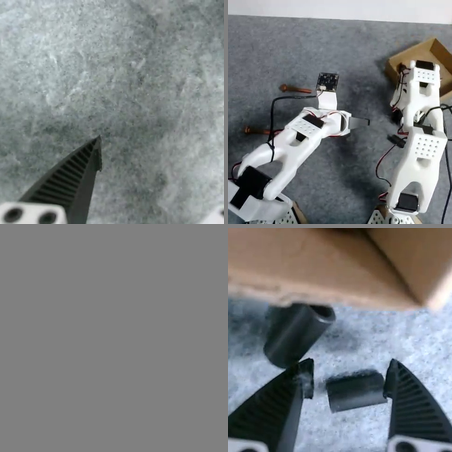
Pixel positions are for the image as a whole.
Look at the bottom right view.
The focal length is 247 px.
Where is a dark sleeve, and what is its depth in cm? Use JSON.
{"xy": [356, 390], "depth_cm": 14.0}
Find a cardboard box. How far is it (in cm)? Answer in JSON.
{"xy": [286, 249], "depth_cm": 6.1}
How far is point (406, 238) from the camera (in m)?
0.07
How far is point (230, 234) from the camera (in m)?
0.06
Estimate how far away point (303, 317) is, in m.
0.10
